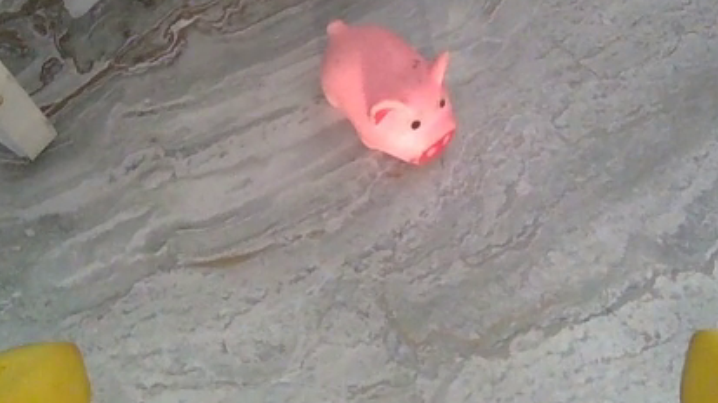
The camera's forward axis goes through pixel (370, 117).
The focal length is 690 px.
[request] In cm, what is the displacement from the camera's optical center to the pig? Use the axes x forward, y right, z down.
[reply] (20.1, 0.6, -0.8)
